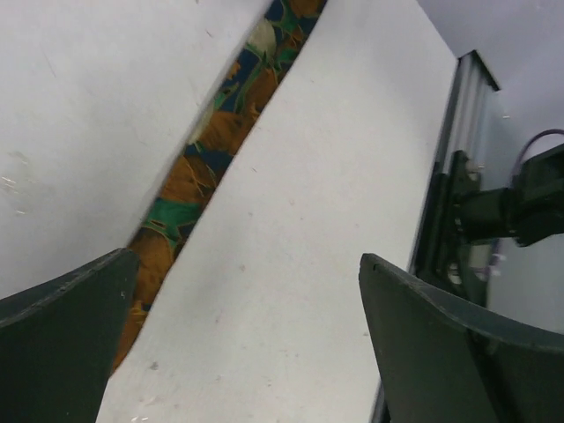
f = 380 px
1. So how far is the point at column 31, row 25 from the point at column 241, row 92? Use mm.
Around 148 millimetres, point to point.
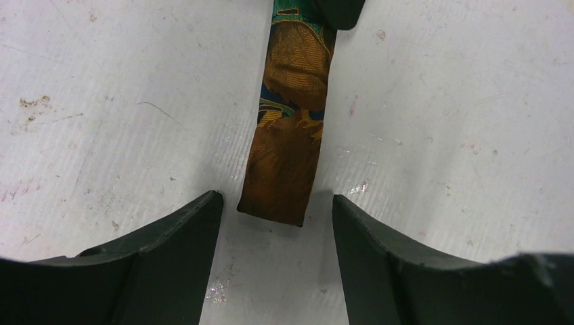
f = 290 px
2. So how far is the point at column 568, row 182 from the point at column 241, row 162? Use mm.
Around 179 millimetres, point to point.
